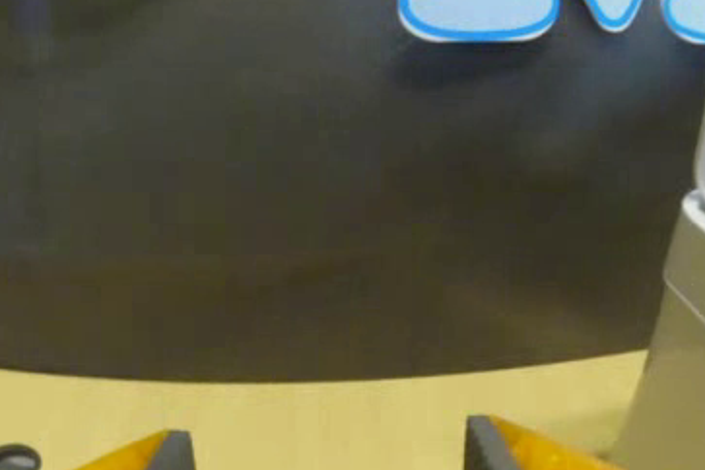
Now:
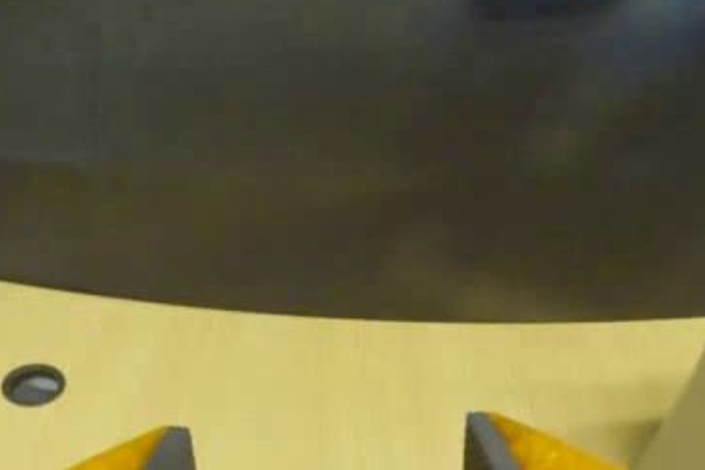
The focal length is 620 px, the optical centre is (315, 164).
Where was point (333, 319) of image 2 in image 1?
[295, 382]
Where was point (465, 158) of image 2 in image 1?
[404, 220]
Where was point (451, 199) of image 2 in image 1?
[395, 260]
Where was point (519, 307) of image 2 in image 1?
[477, 355]
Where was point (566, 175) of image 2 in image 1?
[507, 227]
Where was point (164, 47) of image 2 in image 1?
[100, 135]
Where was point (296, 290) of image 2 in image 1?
[255, 357]
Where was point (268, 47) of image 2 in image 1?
[201, 129]
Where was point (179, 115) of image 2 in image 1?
[122, 199]
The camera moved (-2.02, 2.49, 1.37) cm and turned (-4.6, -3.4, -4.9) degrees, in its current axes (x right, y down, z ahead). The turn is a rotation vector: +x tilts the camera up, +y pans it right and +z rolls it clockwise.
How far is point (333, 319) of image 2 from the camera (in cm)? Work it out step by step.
In image 1: (295, 382)
Lens distortion: too large to triangulate
Depth ≈ 58.2 cm
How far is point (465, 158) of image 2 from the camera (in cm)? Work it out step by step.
In image 1: (404, 220)
Lens distortion: too large to triangulate
Depth ≈ 49.3 cm
